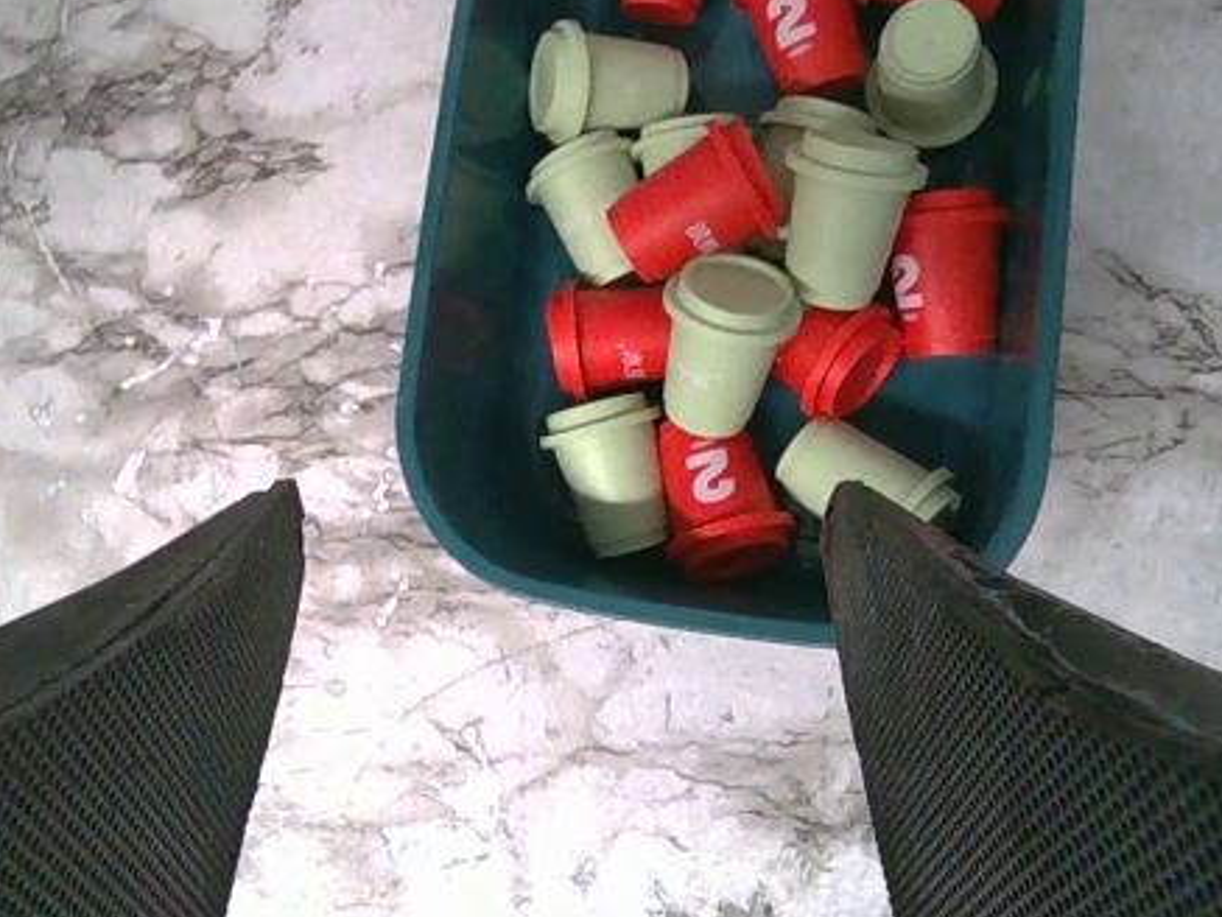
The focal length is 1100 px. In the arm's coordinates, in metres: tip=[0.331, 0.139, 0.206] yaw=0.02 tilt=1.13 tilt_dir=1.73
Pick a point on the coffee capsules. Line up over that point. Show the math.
Coffee capsules: at (728, 339)
Spot straight below the gripper: (737, 580)
Gap right in the image: about 0.006 m
Gap up in the image: about 0.059 m
Image right, in the arm's axes = (cos(yaw), sin(yaw)) = (cos(0.02), sin(0.02)) = (1.000, 0.020)
Image up, in the arm's axes = (-sin(yaw), cos(yaw)) = (-0.020, 1.000)
Move = gap right * image right + gap up * image up = 0.006 * (1.000, 0.020) + 0.059 * (-0.020, 1.000) = (0.005, 0.059) m
New position = tip + move = (0.331, 0.139) + (0.005, 0.059) = (0.336, 0.198) m
Length of the move = sqrt(0.005^2 + 0.059^2) = 0.059 m
Lined up before moving (within 0.02 m)? 0.059 >= 0.02, so no
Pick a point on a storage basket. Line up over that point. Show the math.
Storage basket: at (490, 409)
Spot straight below the gripper: (737, 580)
Gap right in the image: about -0.072 m
Gap up in the image: about 0.052 m
Image right, in the arm's axes = (cos(yaw), sin(yaw)) = (cos(0.02), sin(0.02)) = (1.000, 0.020)
Image up, in the arm's axes = (-sin(yaw), cos(yaw)) = (-0.020, 1.000)
Move = gap right * image right + gap up * image up = -0.072 * (1.000, 0.020) + 0.052 * (-0.020, 1.000) = (-0.073, 0.051) m
New position = tip + move = (0.331, 0.139) + (-0.073, 0.051) = (0.258, 0.190) m
Length of the move = sqrt((-0.073)^2 + 0.051^2) = 0.089 m
Lined up before moving (within 0.02 m)? 0.089 >= 0.02, so no
